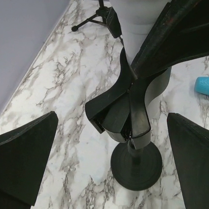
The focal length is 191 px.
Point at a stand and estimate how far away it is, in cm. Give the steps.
Position in the image: (135, 168)
Opposite edges: (111, 167), (162, 164)
Apparent size = √((162 - 111)² + (167 - 164)²) = 51 px
Physical size ≈ 10.7 cm
Distance from the camera = focal length · physical size / apparent size = 191 · 10.7 / 51 = 40.1 cm
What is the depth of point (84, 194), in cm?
38.7
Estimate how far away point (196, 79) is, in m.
0.47
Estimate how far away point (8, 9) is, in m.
0.48
